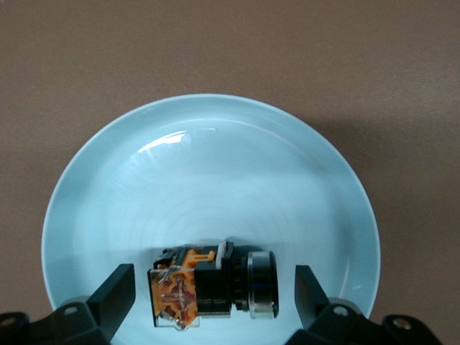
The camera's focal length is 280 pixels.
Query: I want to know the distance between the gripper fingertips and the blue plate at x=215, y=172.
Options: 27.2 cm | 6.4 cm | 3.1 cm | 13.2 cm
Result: 6.4 cm
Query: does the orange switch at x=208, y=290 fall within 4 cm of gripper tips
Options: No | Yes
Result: Yes
